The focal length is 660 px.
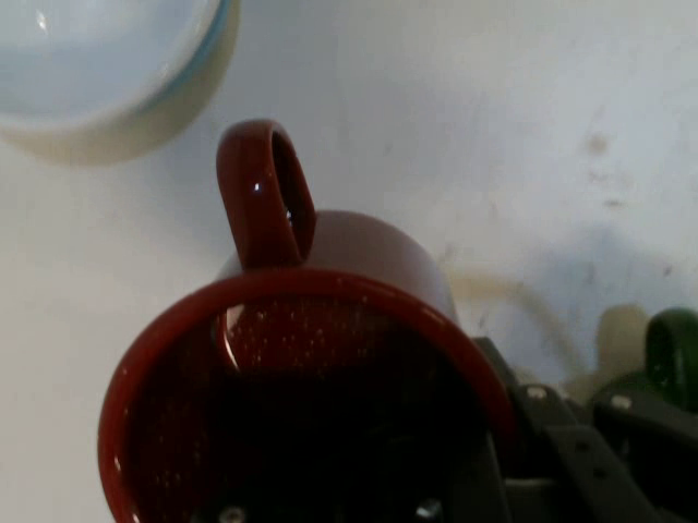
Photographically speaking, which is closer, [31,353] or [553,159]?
[553,159]

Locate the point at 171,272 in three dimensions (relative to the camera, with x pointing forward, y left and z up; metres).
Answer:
(0.312, 0.084, -0.006)

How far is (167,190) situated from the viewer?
310 millimetres

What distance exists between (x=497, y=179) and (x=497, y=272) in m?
0.04

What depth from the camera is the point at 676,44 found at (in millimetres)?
270

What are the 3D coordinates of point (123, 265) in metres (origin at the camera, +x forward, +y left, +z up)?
(0.316, 0.108, -0.002)

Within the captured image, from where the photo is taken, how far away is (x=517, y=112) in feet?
0.93

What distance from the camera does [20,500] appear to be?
33.3cm

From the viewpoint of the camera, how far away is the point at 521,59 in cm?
28.0

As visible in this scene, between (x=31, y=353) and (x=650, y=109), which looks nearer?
(x=650, y=109)

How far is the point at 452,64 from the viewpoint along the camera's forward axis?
0.28 metres

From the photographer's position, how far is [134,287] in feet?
1.03

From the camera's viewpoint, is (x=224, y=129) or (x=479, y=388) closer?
(x=479, y=388)

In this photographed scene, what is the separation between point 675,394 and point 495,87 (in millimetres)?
142

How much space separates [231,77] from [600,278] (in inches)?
7.27

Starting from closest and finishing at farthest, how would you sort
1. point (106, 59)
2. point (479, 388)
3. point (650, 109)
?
point (479, 388) → point (650, 109) → point (106, 59)

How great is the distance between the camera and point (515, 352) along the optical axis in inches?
11.44

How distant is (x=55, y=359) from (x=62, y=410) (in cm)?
2.6

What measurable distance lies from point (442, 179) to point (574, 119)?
5.9 centimetres

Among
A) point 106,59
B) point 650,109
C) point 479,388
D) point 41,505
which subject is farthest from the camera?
point 41,505

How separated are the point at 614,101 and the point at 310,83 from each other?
0.13 meters

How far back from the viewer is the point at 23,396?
32.8cm

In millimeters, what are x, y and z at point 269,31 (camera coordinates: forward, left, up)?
(295, 36, 102)
